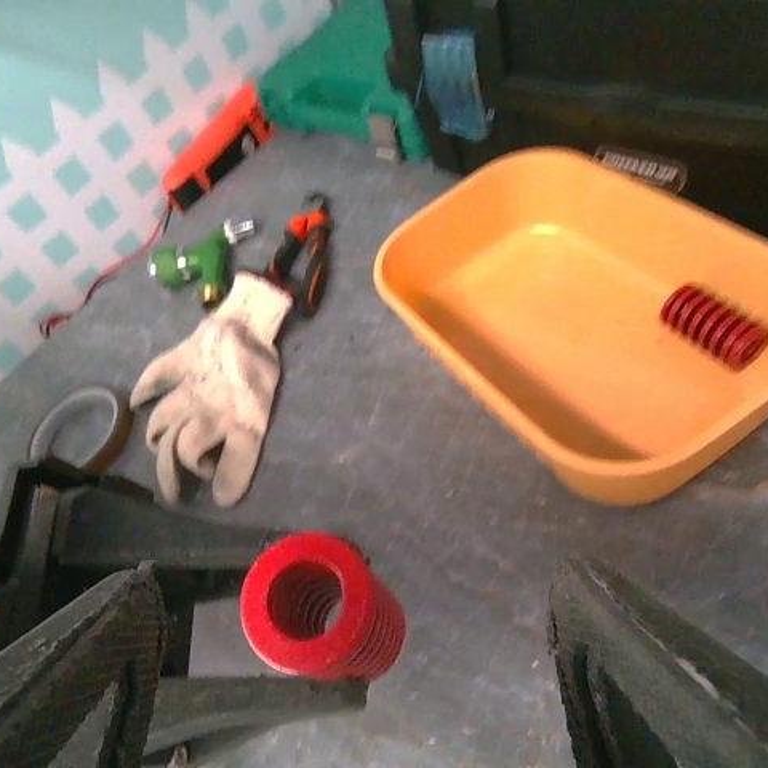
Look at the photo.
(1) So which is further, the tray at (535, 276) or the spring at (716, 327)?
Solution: the tray
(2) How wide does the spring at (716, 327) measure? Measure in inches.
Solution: around 1.1 in
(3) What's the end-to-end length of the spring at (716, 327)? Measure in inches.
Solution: around 2.2 in
